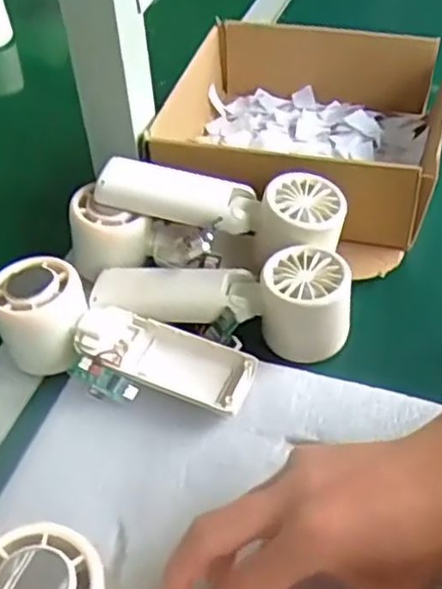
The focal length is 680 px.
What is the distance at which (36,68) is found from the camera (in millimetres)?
825

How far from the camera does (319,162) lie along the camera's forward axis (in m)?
0.46

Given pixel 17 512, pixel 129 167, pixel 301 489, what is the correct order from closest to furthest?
pixel 301 489
pixel 17 512
pixel 129 167

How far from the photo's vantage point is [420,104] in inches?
25.90

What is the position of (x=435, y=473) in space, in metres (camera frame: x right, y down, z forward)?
(0.088, 0.074, 0.278)

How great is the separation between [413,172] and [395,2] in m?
0.77

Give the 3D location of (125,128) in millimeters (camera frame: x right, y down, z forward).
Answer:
(-69, -120, 492)

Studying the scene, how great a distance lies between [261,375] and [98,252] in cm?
14.6

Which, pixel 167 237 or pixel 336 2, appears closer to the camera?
pixel 167 237

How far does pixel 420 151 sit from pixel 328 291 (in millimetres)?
240

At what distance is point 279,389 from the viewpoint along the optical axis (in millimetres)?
403

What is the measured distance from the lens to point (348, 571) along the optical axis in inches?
10.61

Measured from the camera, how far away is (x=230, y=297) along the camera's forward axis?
1.384 feet

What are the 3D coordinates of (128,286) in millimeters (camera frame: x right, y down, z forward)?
(-61, -5, 448)

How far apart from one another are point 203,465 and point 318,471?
0.10 meters

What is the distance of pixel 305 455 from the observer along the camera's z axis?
1.011 ft

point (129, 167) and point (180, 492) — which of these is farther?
point (129, 167)

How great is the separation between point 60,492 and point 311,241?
0.21 metres

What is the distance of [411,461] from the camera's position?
0.927 feet

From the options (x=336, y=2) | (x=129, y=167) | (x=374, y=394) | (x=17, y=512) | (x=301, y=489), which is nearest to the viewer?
(x=301, y=489)

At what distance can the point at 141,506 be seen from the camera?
0.36m

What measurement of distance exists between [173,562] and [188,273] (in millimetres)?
202

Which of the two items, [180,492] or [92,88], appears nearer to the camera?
[180,492]
